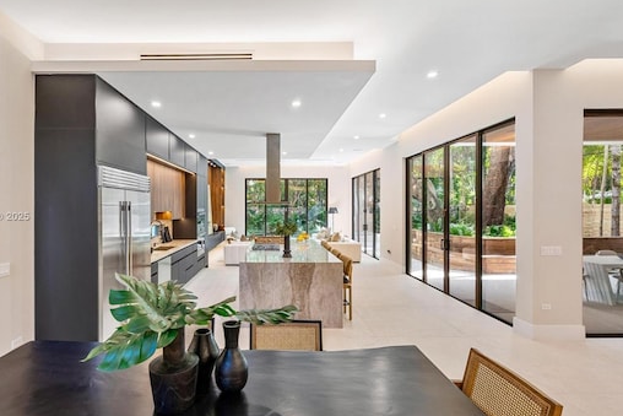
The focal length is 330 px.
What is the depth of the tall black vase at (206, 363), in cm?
138.0
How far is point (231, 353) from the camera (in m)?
1.327
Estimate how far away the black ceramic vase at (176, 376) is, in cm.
122.4
